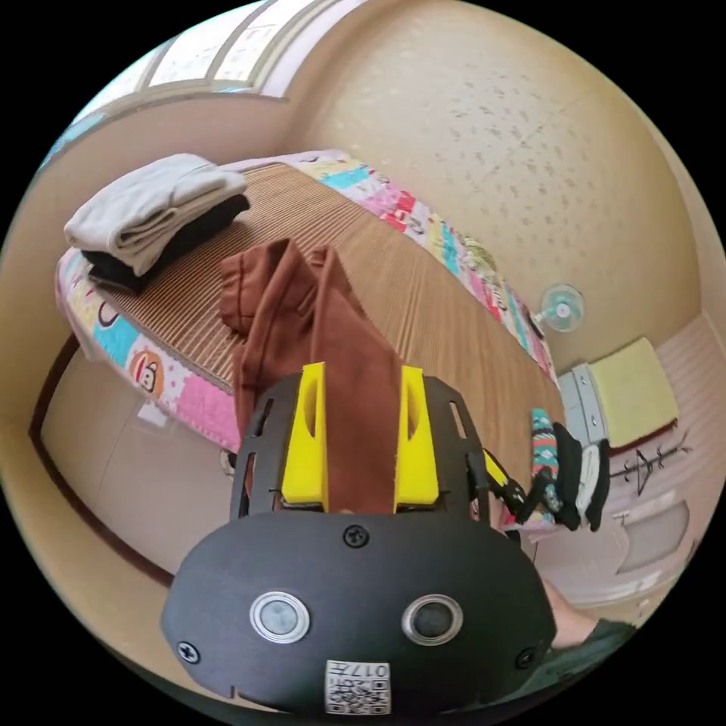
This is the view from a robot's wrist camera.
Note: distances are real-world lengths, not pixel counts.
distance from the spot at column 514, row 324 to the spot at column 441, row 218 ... 943 millimeters.
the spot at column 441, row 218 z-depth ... 1321 millimeters.
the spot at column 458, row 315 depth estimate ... 746 millimeters.
